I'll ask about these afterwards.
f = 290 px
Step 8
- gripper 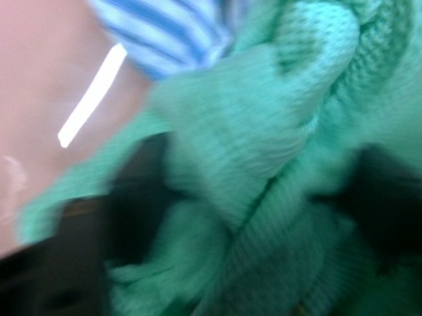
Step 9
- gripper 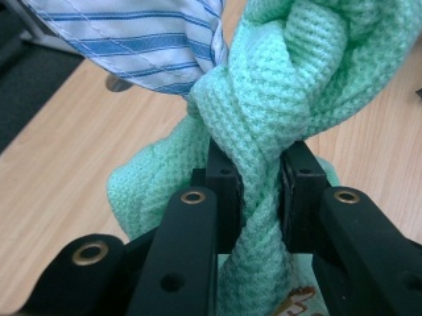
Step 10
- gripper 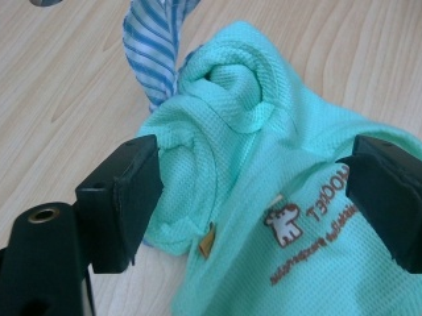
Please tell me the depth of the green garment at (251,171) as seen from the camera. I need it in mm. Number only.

161

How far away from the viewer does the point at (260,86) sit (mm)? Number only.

192

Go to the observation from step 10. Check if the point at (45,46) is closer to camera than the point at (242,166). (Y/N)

N.

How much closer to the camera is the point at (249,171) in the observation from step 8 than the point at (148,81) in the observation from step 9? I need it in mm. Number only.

34

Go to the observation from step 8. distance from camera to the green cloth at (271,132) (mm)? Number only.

79

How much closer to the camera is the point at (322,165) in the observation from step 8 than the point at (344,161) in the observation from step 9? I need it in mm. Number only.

202

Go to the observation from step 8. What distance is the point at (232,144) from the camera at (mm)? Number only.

81

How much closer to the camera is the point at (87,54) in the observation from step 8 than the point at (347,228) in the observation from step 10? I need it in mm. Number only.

60

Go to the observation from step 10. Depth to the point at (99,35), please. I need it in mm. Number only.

267

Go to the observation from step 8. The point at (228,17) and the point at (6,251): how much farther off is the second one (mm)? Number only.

42

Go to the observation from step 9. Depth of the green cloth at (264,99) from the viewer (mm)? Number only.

82

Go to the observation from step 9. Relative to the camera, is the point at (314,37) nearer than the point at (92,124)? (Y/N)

Y.

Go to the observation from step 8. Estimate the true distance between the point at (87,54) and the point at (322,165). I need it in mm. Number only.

91

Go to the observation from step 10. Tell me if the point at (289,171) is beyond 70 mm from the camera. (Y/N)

Y.

